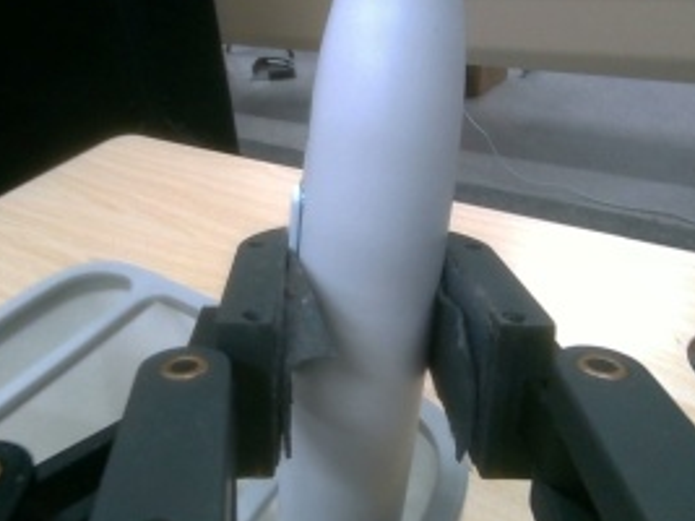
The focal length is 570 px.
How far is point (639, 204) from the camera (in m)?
1.407
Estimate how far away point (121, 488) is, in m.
0.051
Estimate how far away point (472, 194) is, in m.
1.532
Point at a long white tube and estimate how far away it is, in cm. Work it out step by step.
Position in the image: (389, 82)
Opposite edges: (300, 230), (443, 244)
Size in pixels = √((443 - 300)² + (244 - 230)²) = 144 px
True size ≈ 2.3 cm
Distance from the camera = focal length × true size / size in pixels = 570 × 2.3 / 144 = 9.1 cm
